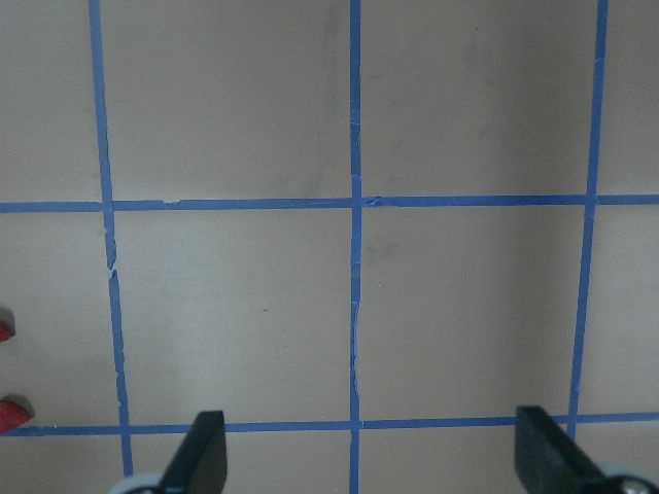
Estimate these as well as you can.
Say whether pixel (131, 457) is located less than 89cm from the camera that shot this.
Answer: Yes
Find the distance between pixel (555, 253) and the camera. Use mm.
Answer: The camera is 490mm from pixel (555, 253).
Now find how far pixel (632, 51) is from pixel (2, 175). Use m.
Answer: ~0.618m
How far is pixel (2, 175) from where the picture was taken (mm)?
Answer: Close to 456mm.
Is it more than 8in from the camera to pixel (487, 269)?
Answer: Yes
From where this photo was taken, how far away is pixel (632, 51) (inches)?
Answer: It's 18.0in away.
